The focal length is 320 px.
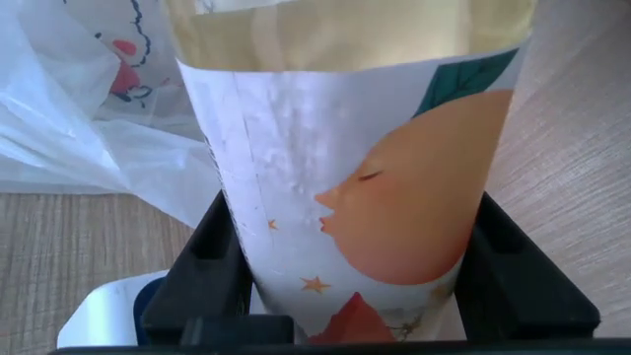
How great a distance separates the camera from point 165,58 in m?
0.262
